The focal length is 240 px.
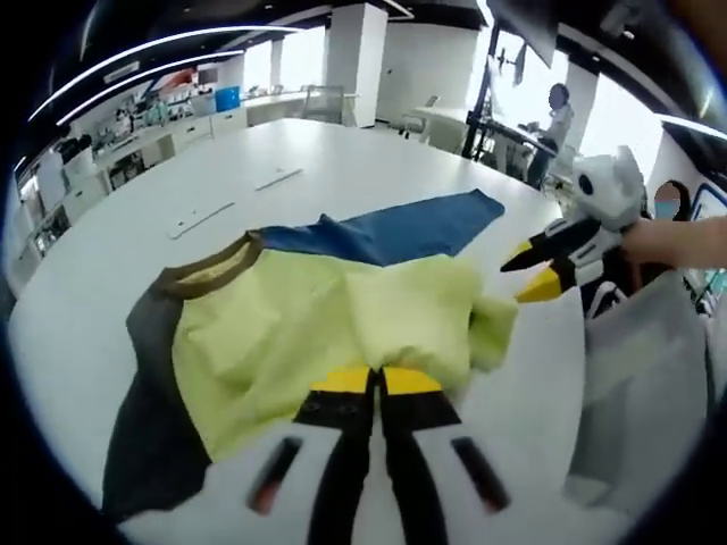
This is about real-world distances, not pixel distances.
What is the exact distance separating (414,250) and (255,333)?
0.690 feet

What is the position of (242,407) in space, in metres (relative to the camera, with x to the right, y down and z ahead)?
(-0.101, 0.107, 0.140)

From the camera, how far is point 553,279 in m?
0.17

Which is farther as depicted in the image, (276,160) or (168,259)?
(276,160)

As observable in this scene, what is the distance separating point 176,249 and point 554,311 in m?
0.54

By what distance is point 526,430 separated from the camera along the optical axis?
15.0 cm

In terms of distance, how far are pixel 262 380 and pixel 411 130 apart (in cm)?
337.9

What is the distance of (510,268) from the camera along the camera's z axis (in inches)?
9.58

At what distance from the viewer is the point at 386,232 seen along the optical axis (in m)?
0.32

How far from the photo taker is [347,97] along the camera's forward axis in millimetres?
2758

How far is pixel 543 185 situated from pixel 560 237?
2447 mm

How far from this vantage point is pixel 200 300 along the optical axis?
0.20 metres

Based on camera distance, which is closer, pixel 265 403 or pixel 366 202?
pixel 265 403

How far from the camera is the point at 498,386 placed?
0.606 feet

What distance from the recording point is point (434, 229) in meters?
0.34

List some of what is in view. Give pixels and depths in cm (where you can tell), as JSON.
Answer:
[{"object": "brown collar", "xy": [205, 263], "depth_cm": 23.5}, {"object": "dark grey sleeve", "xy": [153, 426]}, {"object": "garment", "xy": [329, 324], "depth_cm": 18.8}]

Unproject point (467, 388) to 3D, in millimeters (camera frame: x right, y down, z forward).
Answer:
(84, 109, 184)

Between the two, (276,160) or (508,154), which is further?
(508,154)
